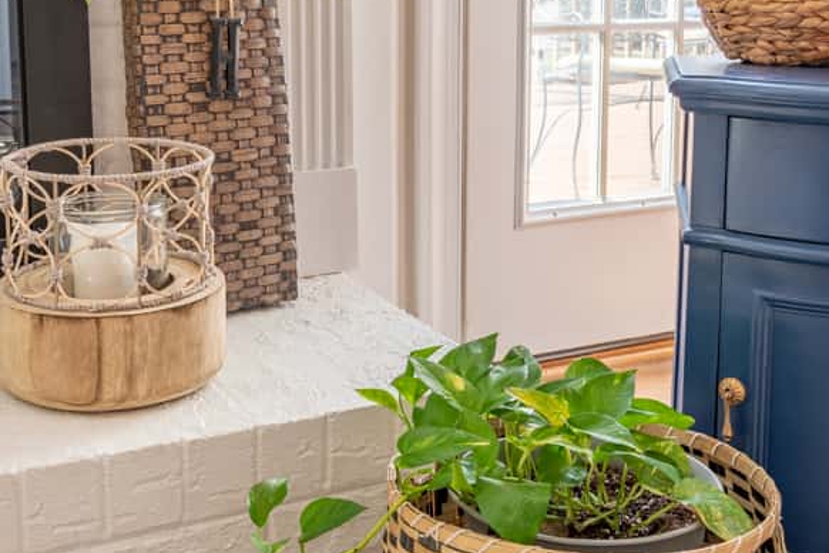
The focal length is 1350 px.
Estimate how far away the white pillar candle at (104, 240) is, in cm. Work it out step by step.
Edge pixels: (99, 191), (99, 302)
True size ≈ 12.4 cm
Size in pixels = 302 - 191 = 111 px
Depth = focal length · true size / size in pixels = 1350 · 12.4 / 111 = 150.8 cm
